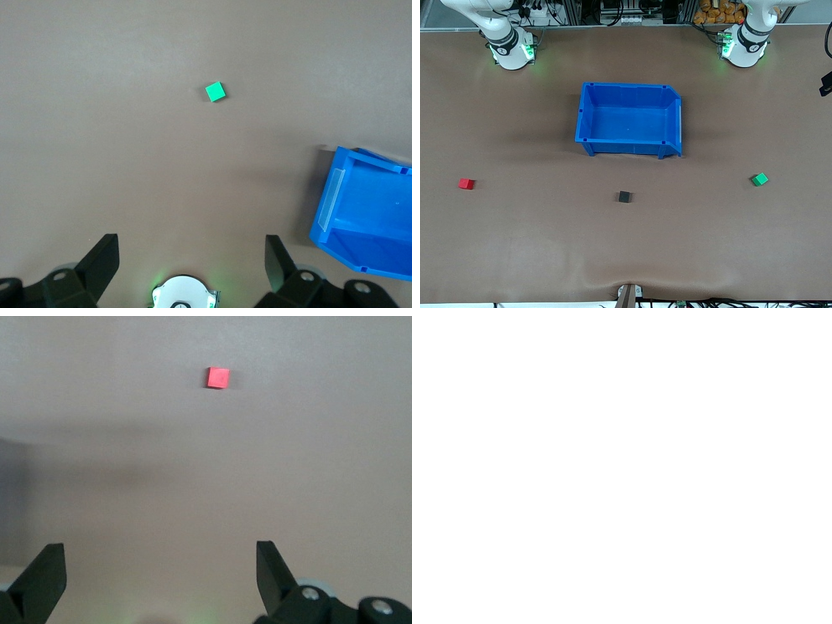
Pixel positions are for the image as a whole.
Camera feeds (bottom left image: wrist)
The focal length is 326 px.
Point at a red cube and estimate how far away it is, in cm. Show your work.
Location: (219, 378)
Edge pixels: (207, 376), (228, 380)
Apparent size = √((228 - 207)² + (380 - 376)²) = 21 px
Actual size ≈ 4.0 cm
Distance = focal length · actual size / apparent size = 326 · 4.0 / 21 = 62.1 cm
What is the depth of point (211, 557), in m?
0.680
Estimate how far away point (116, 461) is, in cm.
64.4
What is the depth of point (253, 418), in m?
0.634
